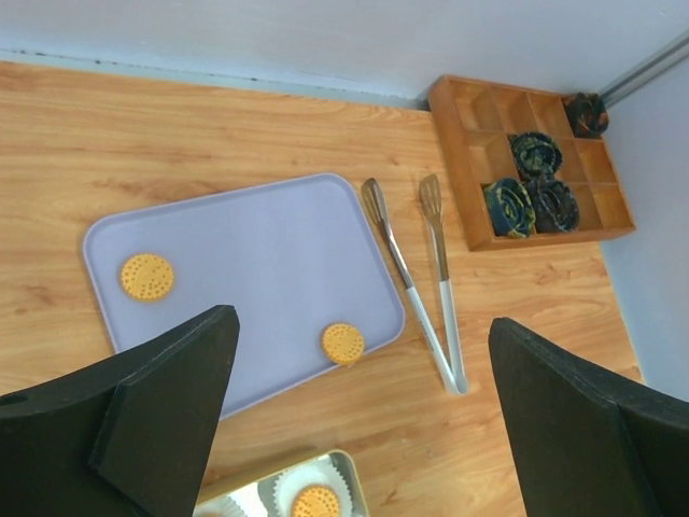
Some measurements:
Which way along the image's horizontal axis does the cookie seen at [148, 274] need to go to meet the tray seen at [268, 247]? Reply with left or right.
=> right
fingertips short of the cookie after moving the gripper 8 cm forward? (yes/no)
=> yes
